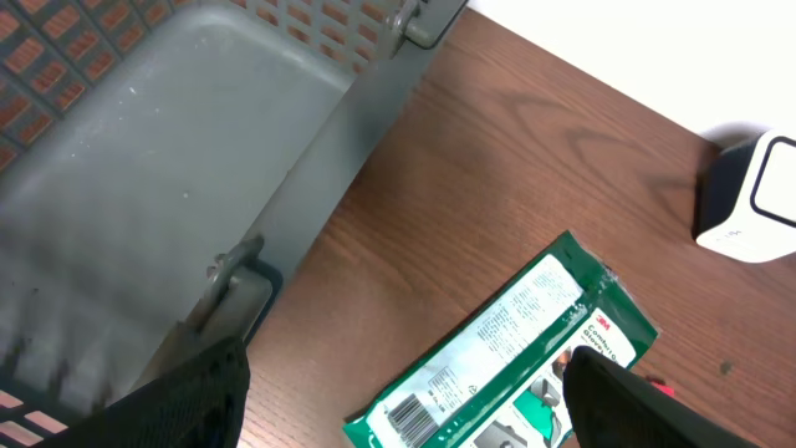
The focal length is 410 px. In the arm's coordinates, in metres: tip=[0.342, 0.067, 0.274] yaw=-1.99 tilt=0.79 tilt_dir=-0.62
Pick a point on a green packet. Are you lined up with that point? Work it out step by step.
Green packet: pixel (476, 397)
Where the gripper would land if lowered vertically: (336, 358)
Gap right in the image ≈ 0.124 m
Gap up in the image ≈ -0.032 m
Image right, in the arm's axes = (cos(yaw), sin(yaw)) = (cos(-1.99), sin(-1.99)) = (-0.407, -0.913)
Image up, in the arm's axes = (-sin(yaw), cos(yaw)) = (0.913, -0.407)
Move = gap right * image right + gap up * image up = 0.124 * (-0.407, -0.913) + (-0.032) * (0.913, -0.407) = (-0.080, -0.100) m
Goal = tip + move = (0.342, 0.067) + (-0.080, -0.100) = (0.262, -0.033) m
Length of the move = sqrt((-0.080)^2 + (-0.100)^2) = 0.128 m
Lined up (within 0.02 m)? 0.128 >= 0.02, so no
